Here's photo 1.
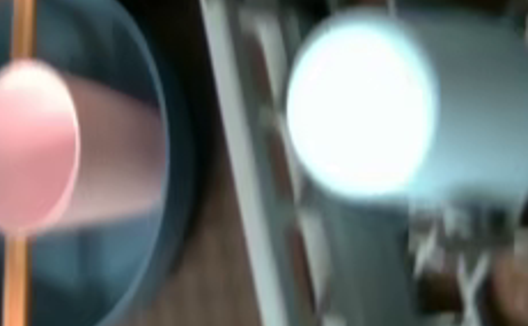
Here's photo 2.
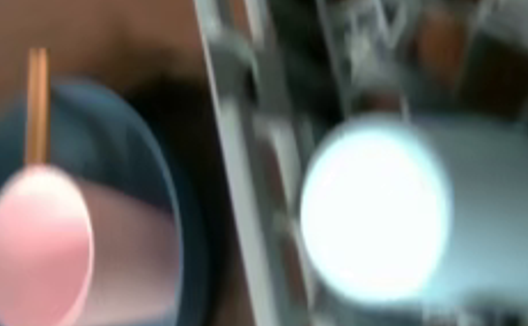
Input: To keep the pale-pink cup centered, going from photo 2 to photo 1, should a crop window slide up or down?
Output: up
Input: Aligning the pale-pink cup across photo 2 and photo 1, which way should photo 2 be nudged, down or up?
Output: up
